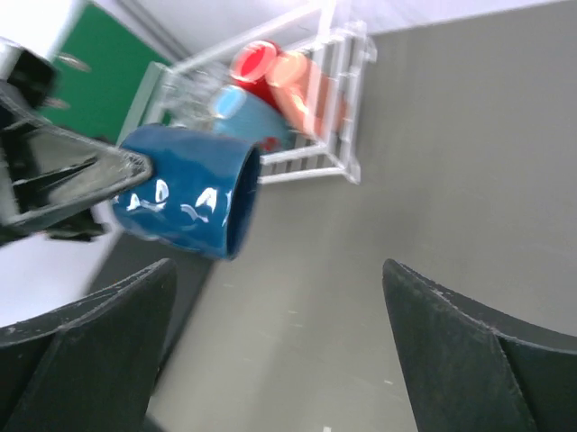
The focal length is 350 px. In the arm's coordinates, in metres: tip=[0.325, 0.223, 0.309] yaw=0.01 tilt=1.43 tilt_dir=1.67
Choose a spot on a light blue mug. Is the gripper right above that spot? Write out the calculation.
Light blue mug: pixel (248, 112)
Where the gripper would land: (432, 360)
Error right in the picture ~ -0.149 m
Error up in the picture ~ 0.310 m
Picture right, in the arm's axes = (cos(yaw), sin(yaw)) = (cos(0.01), sin(0.01)) = (1.000, 0.010)
Picture up, in the arm's axes = (-sin(yaw), cos(yaw)) = (-0.010, 1.000)
Move = error right * picture right + error up * picture up = -0.149 * (1.000, 0.010) + 0.310 * (-0.010, 1.000) = (-0.152, 0.309) m
Goal = tip + move = (0.325, 0.223) + (-0.152, 0.309) = (0.173, 0.532) m
Distance to move = sqrt((-0.152)**2 + 0.309**2) = 0.344 m
Lined up (within 0.02 m)? 0.344 >= 0.02, so no
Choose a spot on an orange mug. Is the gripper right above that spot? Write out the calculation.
Orange mug: pixel (302, 83)
Where the gripper would land: (432, 360)
Error right in the picture ~ -0.059 m
Error up in the picture ~ 0.303 m
Picture right, in the arm's axes = (cos(yaw), sin(yaw)) = (cos(0.01), sin(0.01)) = (1.000, 0.010)
Picture up, in the arm's axes = (-sin(yaw), cos(yaw)) = (-0.010, 1.000)
Move = error right * picture right + error up * picture up = -0.059 * (1.000, 0.010) + 0.303 * (-0.010, 1.000) = (-0.062, 0.302) m
Goal = tip + move = (0.325, 0.223) + (-0.062, 0.302) = (0.263, 0.525) m
Distance to move = sqrt((-0.062)**2 + 0.302**2) = 0.308 m
Lined up (within 0.02 m)? 0.308 >= 0.02, so no
